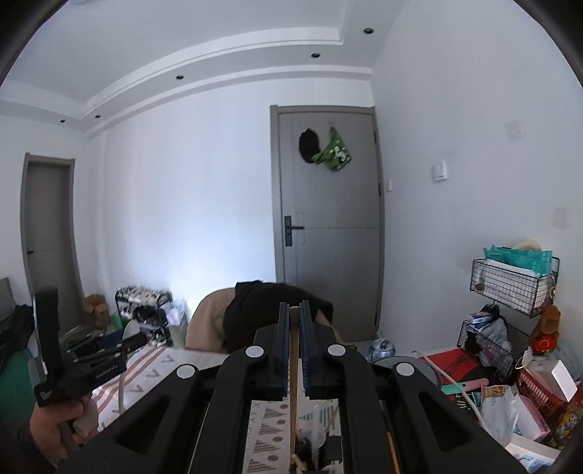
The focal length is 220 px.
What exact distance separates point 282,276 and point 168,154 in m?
1.510

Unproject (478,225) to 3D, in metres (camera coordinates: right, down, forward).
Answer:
(0.695, -0.092, 0.610)

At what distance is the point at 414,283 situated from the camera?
46.64 inches

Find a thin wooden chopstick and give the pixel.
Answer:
[293, 376]

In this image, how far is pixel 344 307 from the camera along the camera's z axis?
182.0 centimetres

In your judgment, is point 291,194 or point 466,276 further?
point 291,194

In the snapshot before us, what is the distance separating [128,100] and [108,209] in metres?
1.175

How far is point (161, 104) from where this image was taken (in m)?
1.599

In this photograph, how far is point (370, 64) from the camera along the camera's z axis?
4.300ft

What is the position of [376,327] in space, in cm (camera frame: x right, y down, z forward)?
(77.3, 70.4, 184.5)

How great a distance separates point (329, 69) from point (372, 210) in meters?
1.268

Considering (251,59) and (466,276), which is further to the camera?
(251,59)

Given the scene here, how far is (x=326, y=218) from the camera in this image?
171.3 centimetres

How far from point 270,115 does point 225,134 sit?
403 mm

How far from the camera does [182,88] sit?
4.903 ft

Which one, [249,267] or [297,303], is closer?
[297,303]

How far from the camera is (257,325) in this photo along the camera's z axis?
25.47 inches

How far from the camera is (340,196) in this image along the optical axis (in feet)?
5.516
